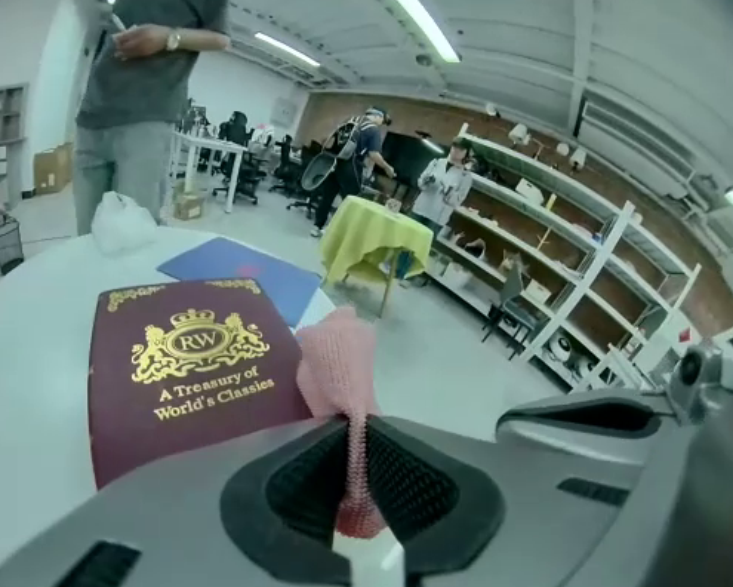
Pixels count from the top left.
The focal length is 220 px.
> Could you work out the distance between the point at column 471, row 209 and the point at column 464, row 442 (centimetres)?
297.3
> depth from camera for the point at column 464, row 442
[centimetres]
7.0
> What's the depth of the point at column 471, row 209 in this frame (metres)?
2.543
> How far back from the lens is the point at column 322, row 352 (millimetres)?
113
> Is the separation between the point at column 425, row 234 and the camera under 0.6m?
no
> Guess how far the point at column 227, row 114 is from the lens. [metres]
3.444
